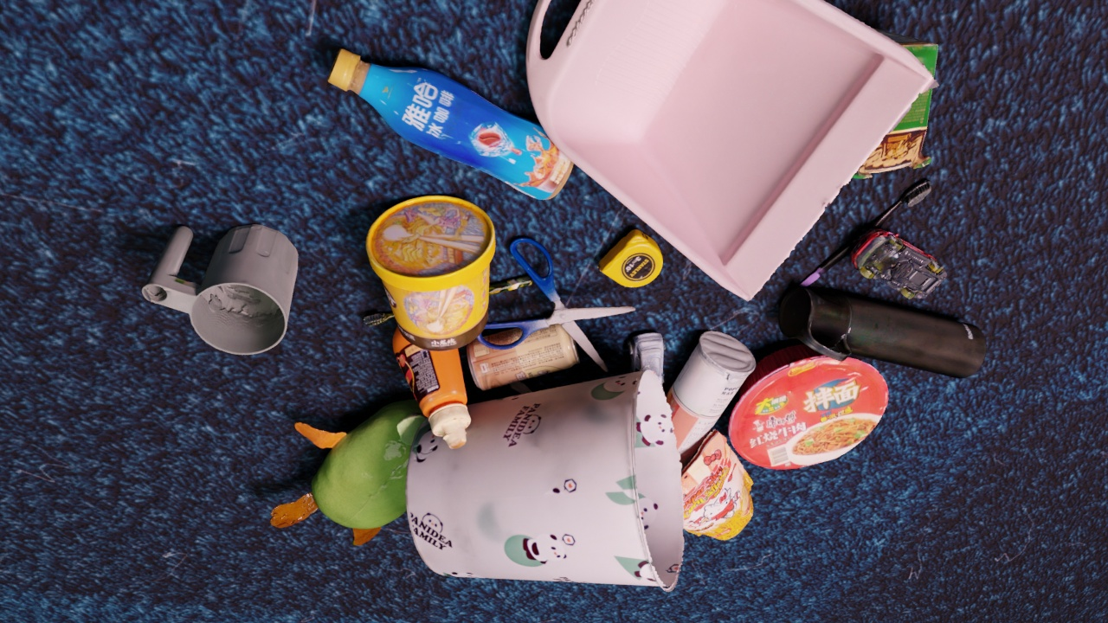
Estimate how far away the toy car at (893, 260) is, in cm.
86.6
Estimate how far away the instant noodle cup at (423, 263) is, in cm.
77.1
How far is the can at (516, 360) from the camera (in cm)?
87.6
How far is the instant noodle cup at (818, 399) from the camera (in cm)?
97.5
